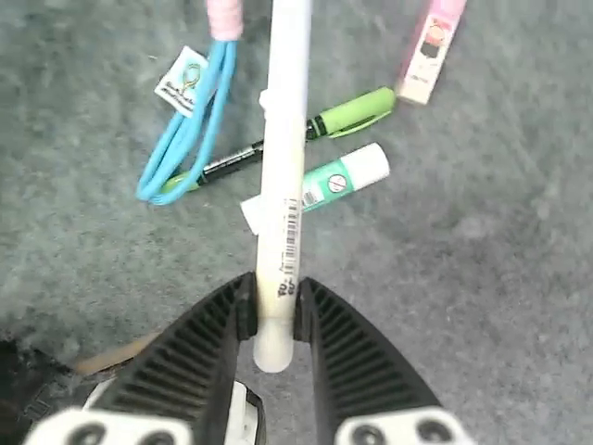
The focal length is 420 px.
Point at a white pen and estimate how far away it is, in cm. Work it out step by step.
Location: (283, 167)
Opposite edges: (262, 185), (302, 186)
Size in the image = sqrt((302 - 262)^2 + (186 - 185)^2) = 40 px
Actual size ≈ 1.3 cm
Distance = focal length * actual size / size in the image = 420 * 1.3 / 40 = 13.7 cm
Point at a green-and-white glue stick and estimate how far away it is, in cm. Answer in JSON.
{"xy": [338, 179], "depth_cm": 22.1}
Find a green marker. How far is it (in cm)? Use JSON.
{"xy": [324, 125], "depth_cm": 22.3}
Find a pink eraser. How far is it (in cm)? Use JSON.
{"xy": [431, 47], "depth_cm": 22.0}
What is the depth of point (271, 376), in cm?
25.9
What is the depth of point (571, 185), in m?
0.252
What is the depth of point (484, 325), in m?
0.264
